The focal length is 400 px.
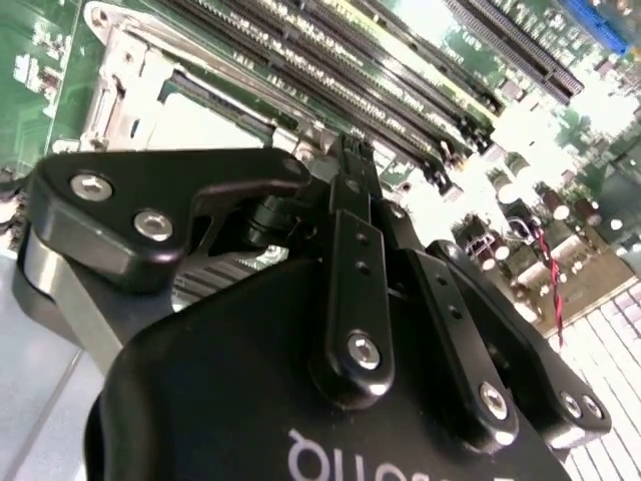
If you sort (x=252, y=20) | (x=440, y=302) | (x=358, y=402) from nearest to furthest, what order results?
(x=358, y=402) → (x=440, y=302) → (x=252, y=20)

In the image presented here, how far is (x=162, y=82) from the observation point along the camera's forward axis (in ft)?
0.44

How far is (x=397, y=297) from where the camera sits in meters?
0.10

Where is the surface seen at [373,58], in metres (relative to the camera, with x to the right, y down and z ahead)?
(0.019, -0.061, 0.135)

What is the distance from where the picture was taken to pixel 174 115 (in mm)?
141

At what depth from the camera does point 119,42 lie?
0.422 ft

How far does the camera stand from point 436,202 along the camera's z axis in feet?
0.57

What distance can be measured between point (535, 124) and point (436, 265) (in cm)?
8.5

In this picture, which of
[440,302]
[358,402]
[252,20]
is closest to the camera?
[358,402]

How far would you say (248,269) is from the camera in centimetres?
19.9

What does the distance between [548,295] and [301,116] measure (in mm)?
137

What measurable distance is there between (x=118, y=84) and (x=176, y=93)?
0.066 feet

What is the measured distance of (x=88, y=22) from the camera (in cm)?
12.8

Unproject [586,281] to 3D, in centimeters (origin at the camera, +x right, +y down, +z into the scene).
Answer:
(11.6, 1.8, 16.9)

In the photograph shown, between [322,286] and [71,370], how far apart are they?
141 mm

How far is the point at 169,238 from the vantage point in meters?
0.07

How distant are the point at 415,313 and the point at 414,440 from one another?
3.4 centimetres

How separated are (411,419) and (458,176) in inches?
3.89

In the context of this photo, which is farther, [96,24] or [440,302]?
[96,24]

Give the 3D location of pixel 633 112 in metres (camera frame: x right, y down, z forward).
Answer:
(0.119, -0.048, 0.148)

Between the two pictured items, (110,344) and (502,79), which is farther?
(502,79)

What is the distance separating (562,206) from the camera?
0.16 meters

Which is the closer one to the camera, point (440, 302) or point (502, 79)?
point (440, 302)
